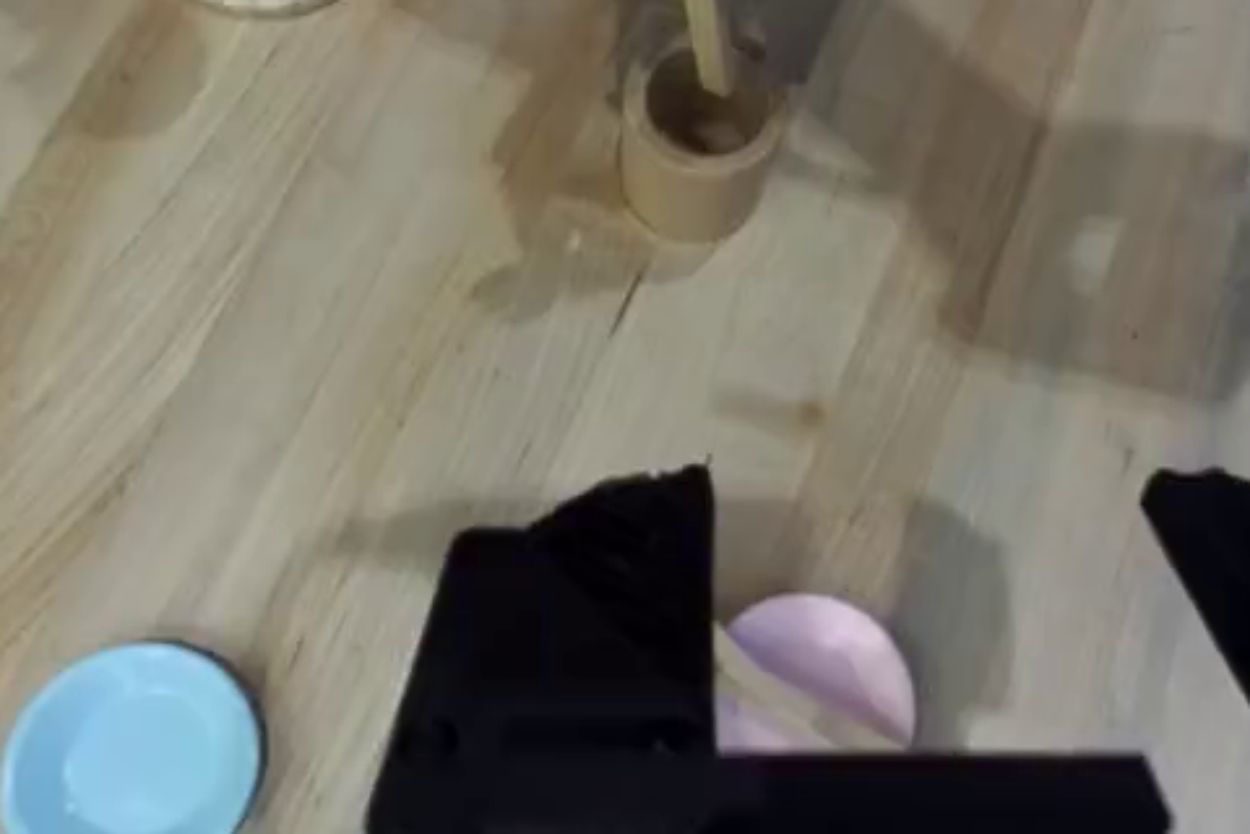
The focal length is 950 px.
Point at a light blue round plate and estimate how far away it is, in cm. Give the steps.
Location: (131, 757)
Opposite edges: (1, 761), (264, 761)
Span in the image = 264 - 1 = 263 px
Physical span ≈ 8.1 cm
Distance from the camera = focal length × physical span / span in the image = 950 × 8.1 / 263 = 29.3 cm
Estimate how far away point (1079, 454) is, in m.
0.379
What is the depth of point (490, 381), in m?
0.360
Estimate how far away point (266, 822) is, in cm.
31.9
